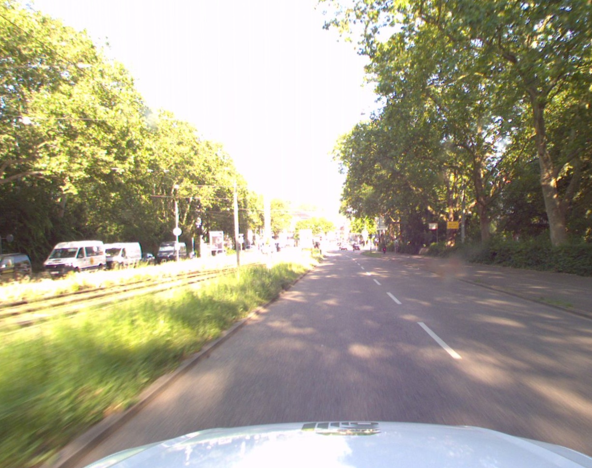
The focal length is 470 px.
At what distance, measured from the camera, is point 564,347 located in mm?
6583

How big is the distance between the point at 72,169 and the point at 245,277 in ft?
69.2

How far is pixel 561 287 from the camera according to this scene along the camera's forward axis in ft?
46.3

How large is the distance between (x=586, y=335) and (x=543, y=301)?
4266 mm

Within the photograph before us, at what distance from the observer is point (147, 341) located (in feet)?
20.1

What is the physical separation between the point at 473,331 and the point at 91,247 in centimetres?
3311

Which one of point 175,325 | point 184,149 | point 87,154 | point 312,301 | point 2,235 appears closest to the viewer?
point 175,325

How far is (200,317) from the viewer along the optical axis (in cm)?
748

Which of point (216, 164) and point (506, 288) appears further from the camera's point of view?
point (216, 164)

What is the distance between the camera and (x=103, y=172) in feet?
105

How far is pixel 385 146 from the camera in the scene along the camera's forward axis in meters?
29.2

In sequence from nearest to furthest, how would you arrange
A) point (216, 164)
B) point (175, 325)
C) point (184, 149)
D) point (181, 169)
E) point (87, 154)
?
point (175, 325) < point (87, 154) < point (184, 149) < point (181, 169) < point (216, 164)

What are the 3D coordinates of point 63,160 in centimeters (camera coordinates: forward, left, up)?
(2902, 1355, 426)

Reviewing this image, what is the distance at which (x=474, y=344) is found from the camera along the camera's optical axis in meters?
6.81

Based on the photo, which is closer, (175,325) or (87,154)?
(175,325)

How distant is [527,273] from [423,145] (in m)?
10.6

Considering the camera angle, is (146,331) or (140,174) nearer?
(146,331)

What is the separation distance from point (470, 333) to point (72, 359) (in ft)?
19.5

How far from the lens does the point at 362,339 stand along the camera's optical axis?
24.5 ft

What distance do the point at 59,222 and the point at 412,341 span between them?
43.2m

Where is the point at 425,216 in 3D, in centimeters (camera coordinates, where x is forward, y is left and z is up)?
(5845, -1659, 217)

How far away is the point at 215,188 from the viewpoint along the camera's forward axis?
231 ft

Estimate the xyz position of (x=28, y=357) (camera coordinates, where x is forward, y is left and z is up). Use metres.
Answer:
(4.22, 2.27, -1.04)
